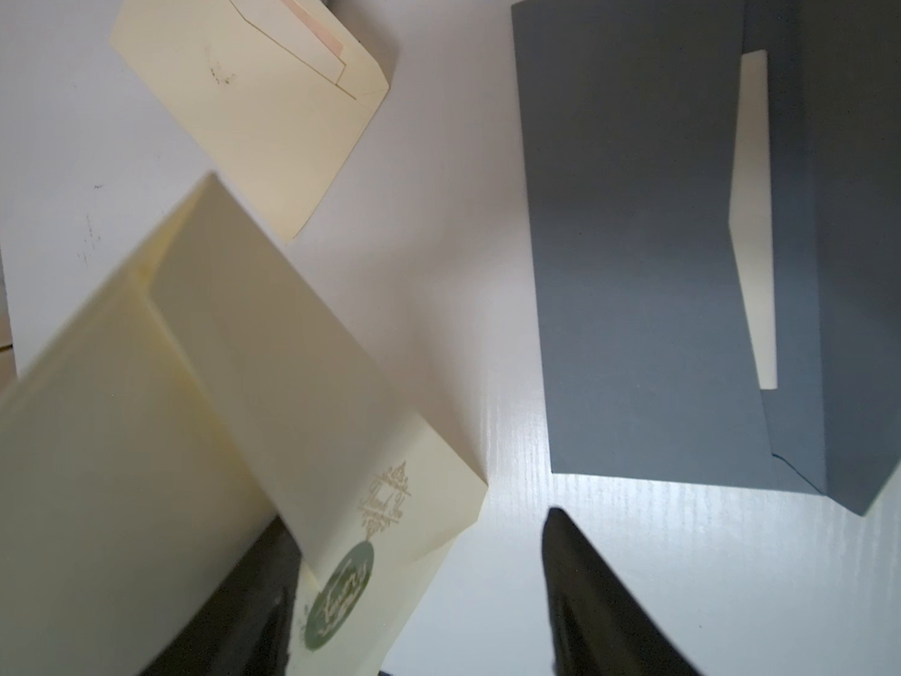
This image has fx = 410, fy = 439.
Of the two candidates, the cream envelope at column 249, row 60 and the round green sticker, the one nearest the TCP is the round green sticker.
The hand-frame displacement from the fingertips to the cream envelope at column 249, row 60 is 111 mm left, 101 mm up and 241 mm forward.
